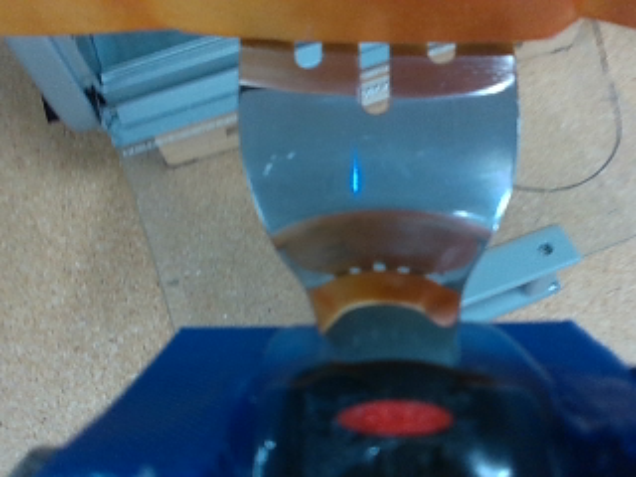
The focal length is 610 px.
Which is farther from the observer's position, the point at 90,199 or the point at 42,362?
the point at 90,199

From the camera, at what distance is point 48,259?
37.5 cm

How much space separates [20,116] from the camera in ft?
1.41

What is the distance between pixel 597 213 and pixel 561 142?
0.06 m

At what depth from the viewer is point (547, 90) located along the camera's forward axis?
42.9cm

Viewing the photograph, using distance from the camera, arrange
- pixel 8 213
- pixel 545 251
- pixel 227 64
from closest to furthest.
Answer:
pixel 545 251 < pixel 227 64 < pixel 8 213

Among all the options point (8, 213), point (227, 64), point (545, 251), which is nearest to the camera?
point (545, 251)

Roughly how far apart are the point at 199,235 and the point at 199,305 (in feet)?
0.15

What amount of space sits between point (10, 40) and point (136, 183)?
132 mm

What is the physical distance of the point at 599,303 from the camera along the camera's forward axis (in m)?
0.35

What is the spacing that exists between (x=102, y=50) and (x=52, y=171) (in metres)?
0.11

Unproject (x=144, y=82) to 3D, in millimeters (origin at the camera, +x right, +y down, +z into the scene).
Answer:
(-102, -64, 339)

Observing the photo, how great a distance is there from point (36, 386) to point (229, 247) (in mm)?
135

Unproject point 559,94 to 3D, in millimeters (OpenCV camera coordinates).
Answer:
(165, -73, 428)

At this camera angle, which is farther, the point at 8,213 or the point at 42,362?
the point at 8,213

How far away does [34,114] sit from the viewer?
42.9 cm

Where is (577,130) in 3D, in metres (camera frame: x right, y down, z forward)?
(0.172, -0.046, 0.413)

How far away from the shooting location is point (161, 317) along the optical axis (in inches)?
13.94

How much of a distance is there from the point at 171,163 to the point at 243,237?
0.240ft

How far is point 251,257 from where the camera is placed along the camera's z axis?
371mm

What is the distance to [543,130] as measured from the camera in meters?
0.41

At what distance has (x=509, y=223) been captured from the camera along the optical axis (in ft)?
1.25

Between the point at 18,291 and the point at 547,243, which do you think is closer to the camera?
the point at 547,243
